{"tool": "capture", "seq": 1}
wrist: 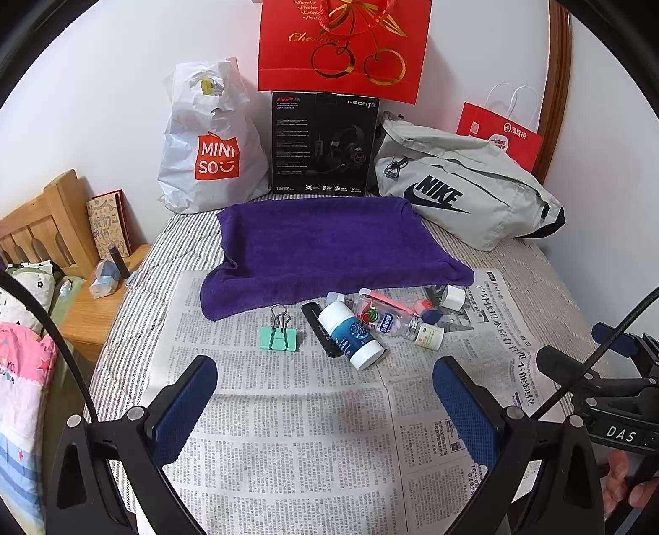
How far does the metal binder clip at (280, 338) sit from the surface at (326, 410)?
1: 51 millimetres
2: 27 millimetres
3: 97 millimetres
3: 97 millimetres
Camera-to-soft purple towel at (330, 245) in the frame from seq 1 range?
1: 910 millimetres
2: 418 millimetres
2: 418 millimetres
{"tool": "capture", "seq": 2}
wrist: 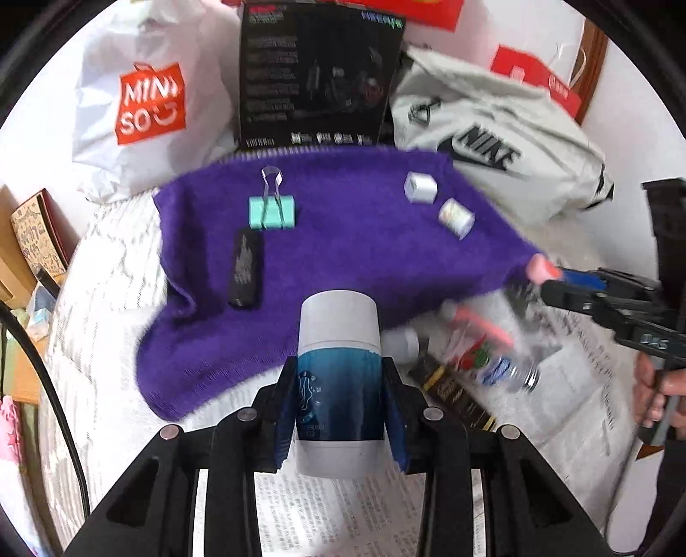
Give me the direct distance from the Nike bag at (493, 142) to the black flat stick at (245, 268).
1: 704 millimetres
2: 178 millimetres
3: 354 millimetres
3: 354 millimetres
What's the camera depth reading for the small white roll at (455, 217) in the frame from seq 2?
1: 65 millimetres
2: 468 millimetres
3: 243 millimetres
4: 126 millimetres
3: 243 millimetres
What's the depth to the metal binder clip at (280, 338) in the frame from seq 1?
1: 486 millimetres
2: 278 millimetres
2: 278 millimetres
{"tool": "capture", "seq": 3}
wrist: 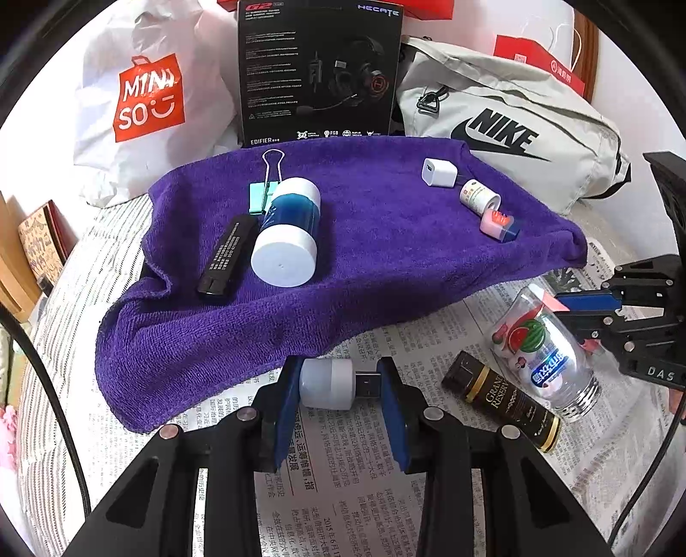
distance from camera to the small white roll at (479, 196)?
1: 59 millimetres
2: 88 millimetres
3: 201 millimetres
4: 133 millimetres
3: 201 millimetres
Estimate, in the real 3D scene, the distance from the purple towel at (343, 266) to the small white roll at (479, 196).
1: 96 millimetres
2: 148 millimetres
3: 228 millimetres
2: 148 millimetres
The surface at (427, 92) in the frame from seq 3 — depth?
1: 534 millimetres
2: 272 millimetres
2: 272 millimetres
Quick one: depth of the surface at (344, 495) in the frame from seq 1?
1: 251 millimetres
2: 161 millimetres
2: 161 millimetres
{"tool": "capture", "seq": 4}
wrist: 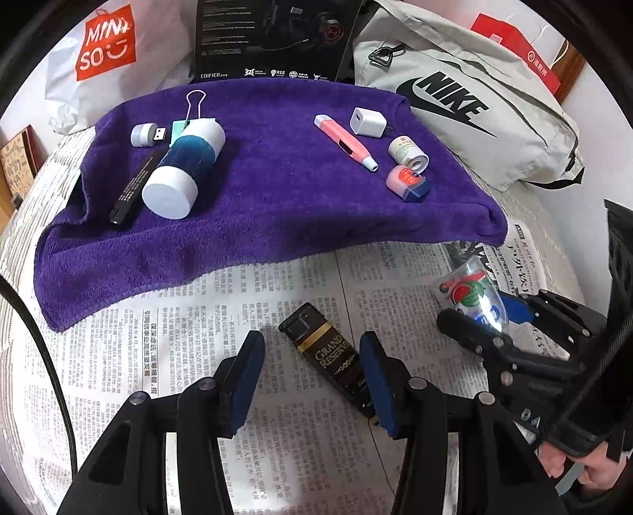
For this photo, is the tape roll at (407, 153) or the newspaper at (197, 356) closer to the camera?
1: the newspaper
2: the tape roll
1: the newspaper
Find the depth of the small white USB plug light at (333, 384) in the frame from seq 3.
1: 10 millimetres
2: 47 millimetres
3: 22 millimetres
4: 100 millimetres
4: 100 millimetres
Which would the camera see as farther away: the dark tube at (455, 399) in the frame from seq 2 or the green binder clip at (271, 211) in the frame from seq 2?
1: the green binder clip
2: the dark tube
1: the green binder clip
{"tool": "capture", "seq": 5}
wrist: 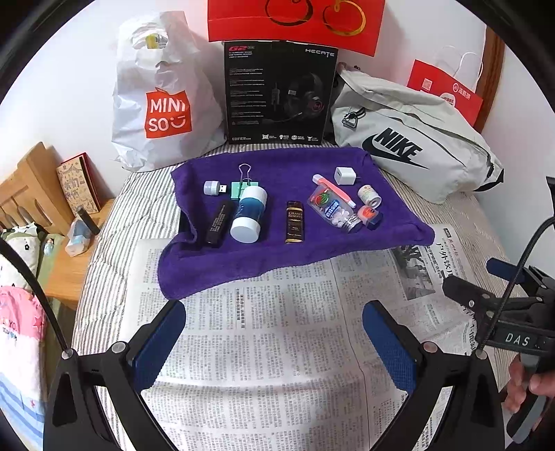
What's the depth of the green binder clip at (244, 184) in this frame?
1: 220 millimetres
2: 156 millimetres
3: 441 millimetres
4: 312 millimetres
4: 312 millimetres
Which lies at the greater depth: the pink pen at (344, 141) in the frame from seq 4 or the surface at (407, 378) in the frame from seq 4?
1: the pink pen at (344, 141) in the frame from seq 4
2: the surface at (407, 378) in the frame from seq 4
1: the pink pen at (344, 141) in the frame from seq 4
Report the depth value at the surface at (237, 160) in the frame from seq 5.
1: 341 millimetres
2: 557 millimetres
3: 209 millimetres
1: 341 millimetres
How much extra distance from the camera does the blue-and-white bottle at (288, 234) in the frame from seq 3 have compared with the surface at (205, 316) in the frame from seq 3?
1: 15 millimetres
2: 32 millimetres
2: 32 millimetres
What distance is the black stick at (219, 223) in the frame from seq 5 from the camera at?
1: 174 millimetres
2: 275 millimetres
2: 275 millimetres
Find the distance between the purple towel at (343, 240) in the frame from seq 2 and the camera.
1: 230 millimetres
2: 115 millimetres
1: 230 millimetres
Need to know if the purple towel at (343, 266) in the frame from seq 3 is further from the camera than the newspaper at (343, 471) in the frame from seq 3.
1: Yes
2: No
1: Yes
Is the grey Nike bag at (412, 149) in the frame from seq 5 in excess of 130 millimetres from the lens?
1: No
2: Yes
2: Yes
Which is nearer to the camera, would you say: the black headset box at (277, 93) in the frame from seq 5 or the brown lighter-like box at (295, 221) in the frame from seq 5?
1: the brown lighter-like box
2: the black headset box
1: the brown lighter-like box
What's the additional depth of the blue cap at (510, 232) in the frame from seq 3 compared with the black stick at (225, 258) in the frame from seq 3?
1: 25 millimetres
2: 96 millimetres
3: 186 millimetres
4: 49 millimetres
1: 25 millimetres
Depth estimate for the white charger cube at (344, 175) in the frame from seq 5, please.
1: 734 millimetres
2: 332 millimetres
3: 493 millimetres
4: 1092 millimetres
2: 332 millimetres
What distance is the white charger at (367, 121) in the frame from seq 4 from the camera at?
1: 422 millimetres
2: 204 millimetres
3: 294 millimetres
2: 204 millimetres
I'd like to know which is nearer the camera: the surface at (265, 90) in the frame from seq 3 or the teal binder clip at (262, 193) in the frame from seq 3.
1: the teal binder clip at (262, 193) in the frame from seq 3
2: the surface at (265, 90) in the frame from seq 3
1: the teal binder clip at (262, 193) in the frame from seq 3
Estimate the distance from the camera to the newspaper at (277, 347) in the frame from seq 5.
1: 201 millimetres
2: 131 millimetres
1: 201 millimetres
